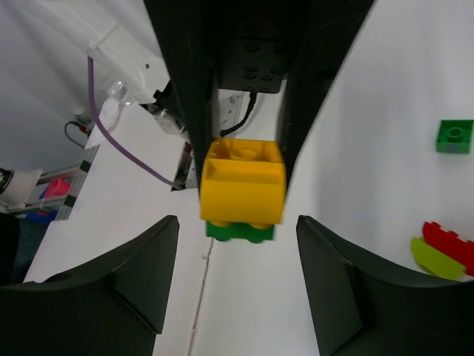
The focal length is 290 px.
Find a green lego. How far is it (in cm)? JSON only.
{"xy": [455, 133], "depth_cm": 32.0}
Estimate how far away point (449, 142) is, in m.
0.32
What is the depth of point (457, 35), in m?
0.39
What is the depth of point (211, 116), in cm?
13.7
